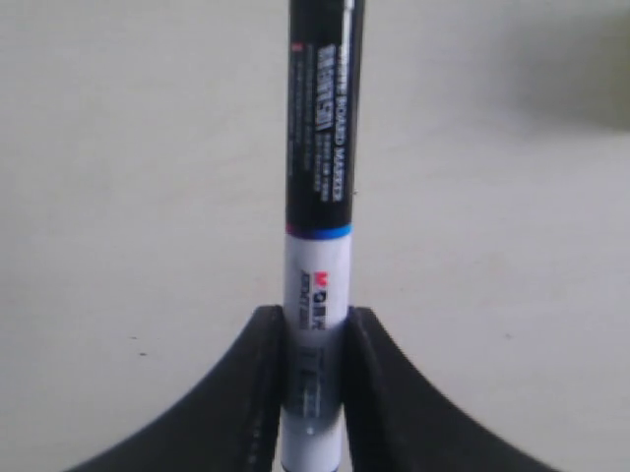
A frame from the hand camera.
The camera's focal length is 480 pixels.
Is it the spot at (334,32) or the spot at (434,187) that's closer to the camera?
Answer:
The spot at (334,32)
Estimate how far the spot at (470,201) lies from the spot at (392,143) in the physical scene.
Answer:
1.7 inches
Depth reading at the spot at (392,143)?
Answer:
8.3 inches
Find the distance between the spot at (470,201) and the camera.
Answer:
8.5 inches
How far back from the lens is the spot at (21,134)?
Answer:
8.2 inches
How far is the spot at (362,68) from me, looking through this camera?
Answer:
8.2 inches
The spot at (451,66) — depth?
Answer:
8.2 inches
